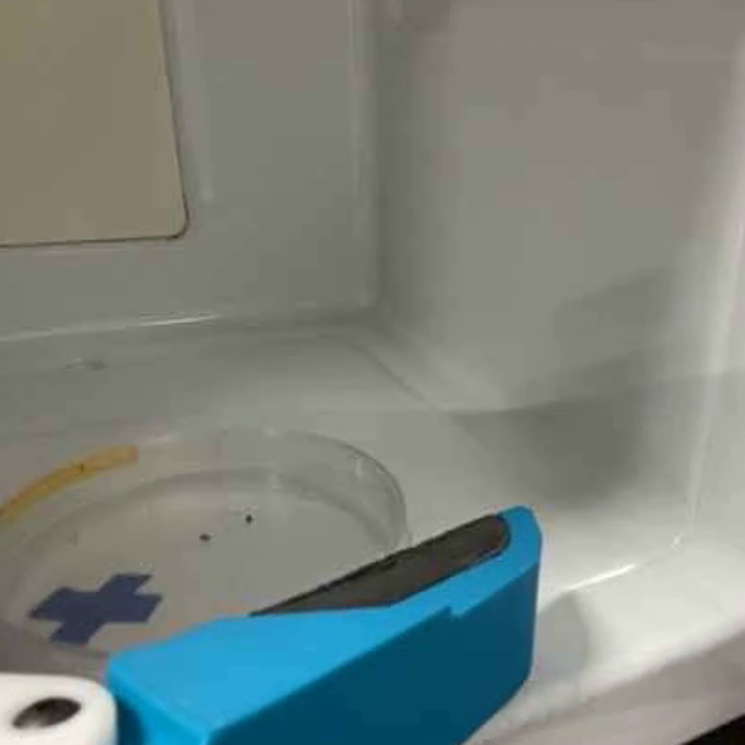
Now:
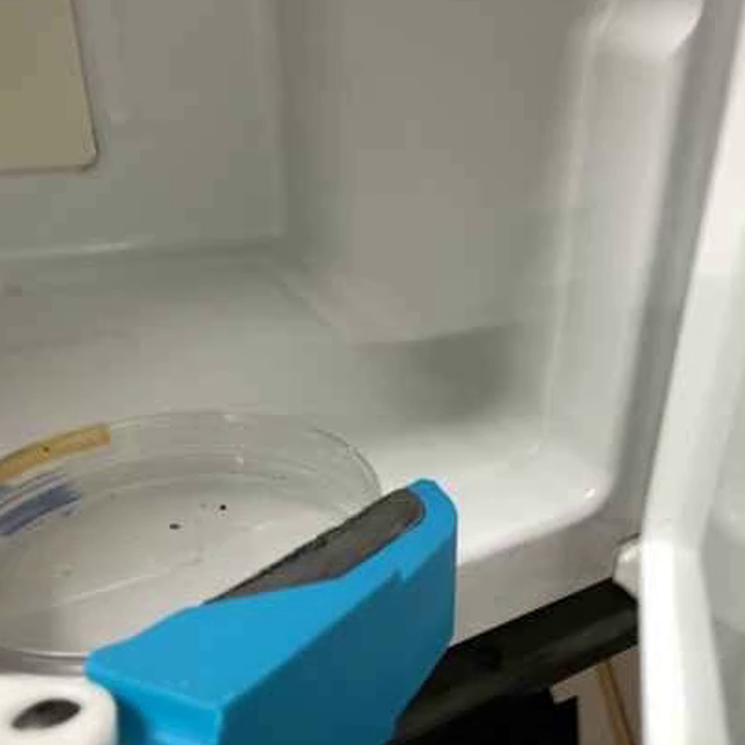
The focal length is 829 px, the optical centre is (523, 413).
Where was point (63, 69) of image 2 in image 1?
[156, 128]
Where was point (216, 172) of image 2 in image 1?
[307, 238]
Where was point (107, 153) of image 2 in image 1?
[195, 222]
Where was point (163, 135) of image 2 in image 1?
[254, 199]
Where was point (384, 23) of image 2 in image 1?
[500, 70]
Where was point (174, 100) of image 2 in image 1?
[268, 163]
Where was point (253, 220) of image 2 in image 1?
[342, 289]
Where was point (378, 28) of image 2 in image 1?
[493, 77]
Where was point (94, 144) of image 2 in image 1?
[185, 214]
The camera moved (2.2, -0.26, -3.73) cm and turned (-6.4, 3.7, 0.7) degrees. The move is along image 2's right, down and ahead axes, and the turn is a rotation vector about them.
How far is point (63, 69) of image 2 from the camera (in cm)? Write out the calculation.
Match in image 1: (156, 128)
Lens distortion: small
With the camera's turn undone = (156, 128) rotated by (6.4, -3.7, -0.7) degrees = (66, 14)
Parallax in y = 14 − 69 = -55 px
Pixels from centre = 14 − 413 = -399 px
Depth = (focal length × move down − pixels from centre × move ahead) ÷ parallax = (829 × (-0.26) − (-399) × (-3.73)) ÷ (-55) = (-215.54 − 1488.27) ÷ (-55) = -1703.81 ÷ (-55) = 31.0 cm
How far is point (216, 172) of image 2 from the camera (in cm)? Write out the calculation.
Match in image 1: (307, 238)
Lens distortion: small
With the camera's turn undone = (307, 238) rotated by (6.4, -3.7, -0.7) degrees = (238, 137)
Parallax in y = 137 − 172 = -35 px
Pixels from centre = 137 − 413 = -276 px
Depth = (focal length × move down − pixels from centre × move ahead) ÷ parallax = (829 × (-0.26) − (-276) × (-3.73)) ÷ (-35) = (-215.54 − 1029.48) ÷ (-35) = -1245.02 ÷ (-35) = 35.6 cm
